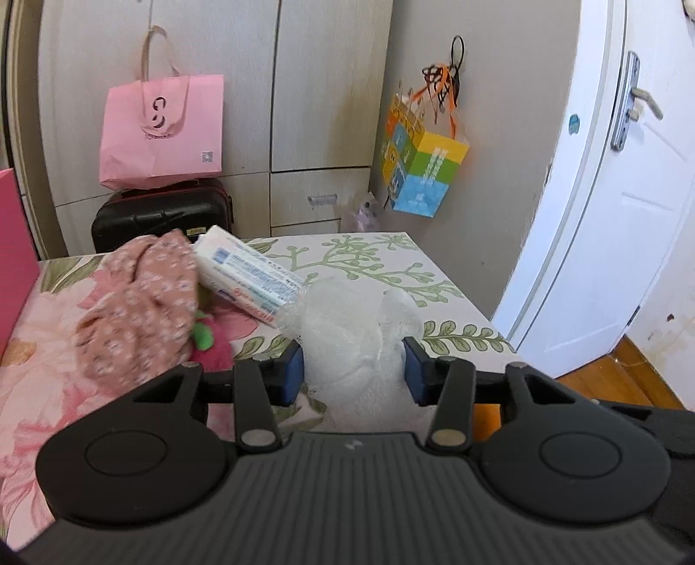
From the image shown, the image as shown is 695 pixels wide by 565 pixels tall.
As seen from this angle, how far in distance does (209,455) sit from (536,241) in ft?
2.016

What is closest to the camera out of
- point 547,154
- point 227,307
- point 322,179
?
point 227,307

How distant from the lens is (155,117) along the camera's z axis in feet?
1.974

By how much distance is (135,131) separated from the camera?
1.932 feet

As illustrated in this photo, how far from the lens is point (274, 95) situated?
0.796 m

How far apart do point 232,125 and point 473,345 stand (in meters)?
0.836

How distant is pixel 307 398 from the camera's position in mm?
172

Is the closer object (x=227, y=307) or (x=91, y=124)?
(x=227, y=307)

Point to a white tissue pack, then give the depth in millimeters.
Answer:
[248,272], 203 millimeters

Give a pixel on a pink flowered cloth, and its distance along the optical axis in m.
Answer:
(139, 304), 0.125 m

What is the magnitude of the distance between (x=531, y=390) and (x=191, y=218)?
73.3 cm

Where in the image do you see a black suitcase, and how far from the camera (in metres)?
(161, 213), 0.632 metres

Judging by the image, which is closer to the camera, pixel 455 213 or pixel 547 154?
pixel 547 154

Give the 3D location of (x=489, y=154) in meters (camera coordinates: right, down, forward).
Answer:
(0.275, -0.226, 0.578)

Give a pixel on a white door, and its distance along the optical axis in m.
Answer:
[608, 196], 0.518 m

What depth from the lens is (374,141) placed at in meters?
1.008

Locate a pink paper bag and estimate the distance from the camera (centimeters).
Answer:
(163, 131), 61.6 centimeters

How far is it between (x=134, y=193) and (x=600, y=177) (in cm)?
105.6

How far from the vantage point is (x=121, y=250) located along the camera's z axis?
0.513 feet

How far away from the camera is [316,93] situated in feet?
2.755

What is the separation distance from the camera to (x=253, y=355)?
188 millimetres

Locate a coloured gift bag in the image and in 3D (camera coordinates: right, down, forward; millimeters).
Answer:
(424, 170), at (150, -201, 635)

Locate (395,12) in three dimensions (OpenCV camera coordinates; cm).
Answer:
(14.2, -82.4, 80.0)
